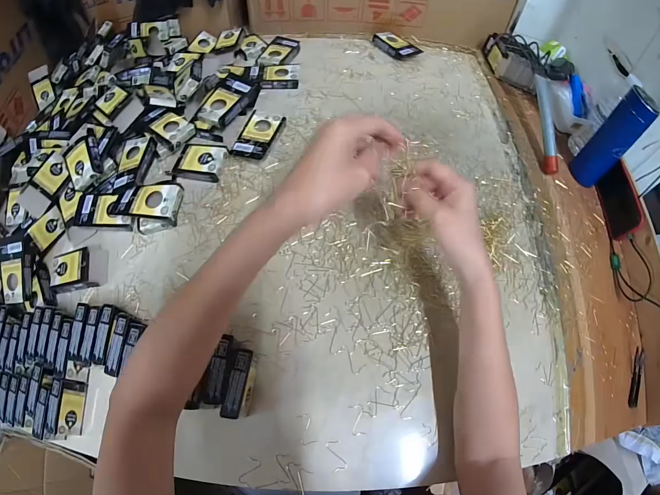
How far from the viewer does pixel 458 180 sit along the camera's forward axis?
0.316 meters

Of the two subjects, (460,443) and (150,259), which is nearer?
(460,443)

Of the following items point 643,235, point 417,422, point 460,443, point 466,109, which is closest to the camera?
point 460,443

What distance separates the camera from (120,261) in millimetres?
422

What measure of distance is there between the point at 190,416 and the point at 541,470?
0.623 m

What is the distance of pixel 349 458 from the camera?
333mm

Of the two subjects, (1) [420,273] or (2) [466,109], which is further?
(2) [466,109]

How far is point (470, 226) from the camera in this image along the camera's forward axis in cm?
31.0

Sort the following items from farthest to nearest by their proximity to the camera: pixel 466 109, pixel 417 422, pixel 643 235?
1. pixel 466 109
2. pixel 643 235
3. pixel 417 422

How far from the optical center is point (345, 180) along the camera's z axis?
27.2cm

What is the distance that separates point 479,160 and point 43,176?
67.9cm

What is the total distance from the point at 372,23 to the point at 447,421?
761 mm

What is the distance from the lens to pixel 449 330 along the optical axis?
39.7 cm

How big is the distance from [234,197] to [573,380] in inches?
21.35

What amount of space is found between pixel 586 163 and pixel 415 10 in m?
0.462

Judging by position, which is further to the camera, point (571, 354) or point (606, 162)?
point (606, 162)

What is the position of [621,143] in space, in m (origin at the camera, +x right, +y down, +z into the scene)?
(0.483, -0.180, 0.403)

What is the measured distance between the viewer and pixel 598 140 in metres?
0.444

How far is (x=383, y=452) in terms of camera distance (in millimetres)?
334

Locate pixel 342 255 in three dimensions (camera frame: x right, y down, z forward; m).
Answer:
(0.016, 0.011, 0.436)

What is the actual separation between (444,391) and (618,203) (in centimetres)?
63.3

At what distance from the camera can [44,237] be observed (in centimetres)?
39.2

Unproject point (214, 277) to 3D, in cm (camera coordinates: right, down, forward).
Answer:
(-8.5, 2.2, 24.7)
